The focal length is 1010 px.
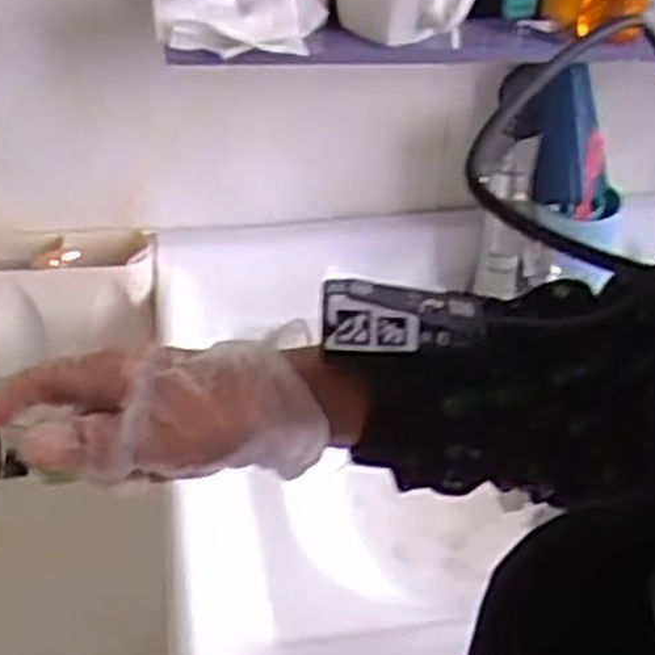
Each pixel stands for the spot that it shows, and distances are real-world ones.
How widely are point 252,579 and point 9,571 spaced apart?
0.648 meters

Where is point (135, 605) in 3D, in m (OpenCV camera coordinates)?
(-0.233, 0.338, 1.238)

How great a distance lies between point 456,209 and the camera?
0.917m

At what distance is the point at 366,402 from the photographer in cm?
43.5

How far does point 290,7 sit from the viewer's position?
0.706 meters

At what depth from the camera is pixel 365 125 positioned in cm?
80.7

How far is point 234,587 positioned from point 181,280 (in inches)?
13.03

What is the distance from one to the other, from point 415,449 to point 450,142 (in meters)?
0.453

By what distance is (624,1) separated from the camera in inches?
29.10

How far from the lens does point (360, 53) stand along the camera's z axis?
72.9cm

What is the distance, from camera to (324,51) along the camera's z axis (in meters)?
0.719

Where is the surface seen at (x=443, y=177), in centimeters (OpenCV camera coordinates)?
(10.1, -13.1, 87.9)

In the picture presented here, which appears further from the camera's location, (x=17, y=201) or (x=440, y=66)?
(x=17, y=201)

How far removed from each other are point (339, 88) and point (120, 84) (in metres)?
0.170

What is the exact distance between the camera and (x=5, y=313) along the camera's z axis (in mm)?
850

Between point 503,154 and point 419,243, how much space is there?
16.2cm

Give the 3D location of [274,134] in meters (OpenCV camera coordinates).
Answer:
(-0.042, -0.154, 0.804)

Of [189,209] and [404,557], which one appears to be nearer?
[404,557]

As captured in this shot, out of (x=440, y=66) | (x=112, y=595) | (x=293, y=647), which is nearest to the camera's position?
(x=293, y=647)

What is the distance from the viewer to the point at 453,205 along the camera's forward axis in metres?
0.914

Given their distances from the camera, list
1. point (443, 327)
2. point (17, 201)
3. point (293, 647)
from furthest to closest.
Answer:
point (17, 201)
point (293, 647)
point (443, 327)

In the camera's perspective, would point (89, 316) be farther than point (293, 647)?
Yes

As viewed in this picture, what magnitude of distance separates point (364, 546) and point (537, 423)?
376 mm
